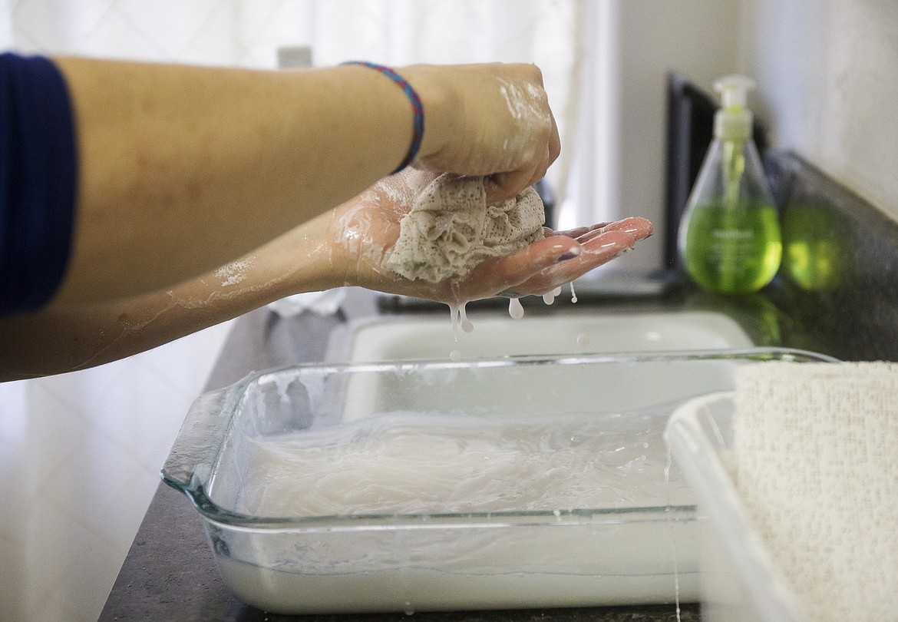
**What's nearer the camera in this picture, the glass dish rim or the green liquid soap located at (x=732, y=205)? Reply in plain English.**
I'd say the glass dish rim.

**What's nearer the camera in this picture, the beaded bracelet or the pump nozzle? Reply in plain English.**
I'd say the beaded bracelet.

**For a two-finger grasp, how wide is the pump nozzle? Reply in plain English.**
2.8 cm, roughly.

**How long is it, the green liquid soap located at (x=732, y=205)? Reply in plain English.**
I make the green liquid soap located at (x=732, y=205) about 19.1 cm.

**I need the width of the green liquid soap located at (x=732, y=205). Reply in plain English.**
roughly 7.8 cm

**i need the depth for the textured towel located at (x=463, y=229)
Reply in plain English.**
Roughly 76.3 cm.

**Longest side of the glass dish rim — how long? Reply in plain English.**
Roughly 36.0 cm.

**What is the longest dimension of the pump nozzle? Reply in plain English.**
I'd put the pump nozzle at 5.6 cm.

